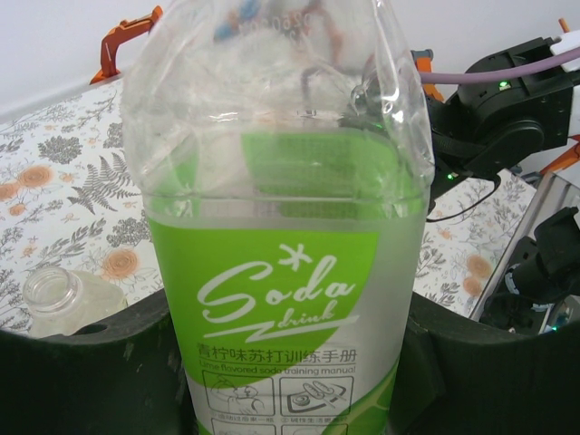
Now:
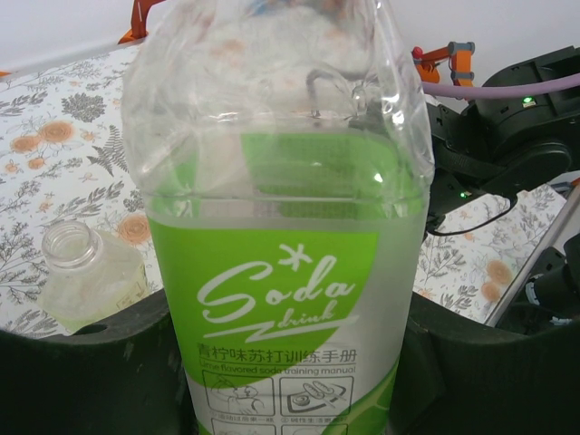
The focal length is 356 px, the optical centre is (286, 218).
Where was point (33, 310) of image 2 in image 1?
hidden
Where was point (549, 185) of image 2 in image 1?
[519, 176]
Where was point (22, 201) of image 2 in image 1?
[5, 248]
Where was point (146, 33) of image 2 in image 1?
[116, 71]
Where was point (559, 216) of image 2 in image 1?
[531, 205]
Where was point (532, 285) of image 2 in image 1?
[510, 275]
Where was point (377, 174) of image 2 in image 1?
moved
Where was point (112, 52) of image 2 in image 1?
[85, 93]
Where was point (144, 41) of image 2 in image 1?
[115, 79]
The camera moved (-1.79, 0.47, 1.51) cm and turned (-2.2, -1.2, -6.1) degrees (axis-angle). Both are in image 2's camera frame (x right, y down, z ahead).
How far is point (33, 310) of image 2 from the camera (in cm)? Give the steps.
Same point in image 1: hidden, so can't triangulate
Estimated depth: about 36.5 cm
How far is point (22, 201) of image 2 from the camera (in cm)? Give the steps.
Same point in image 1: (5, 248)
Lens distortion: small
Without the rotation = (5, 248) rotated by (2.2, 1.2, 6.1) degrees = (16, 205)
Shift in x = 16 - 22 = -6 px, too small to triangulate
Estimated depth: about 42.4 cm
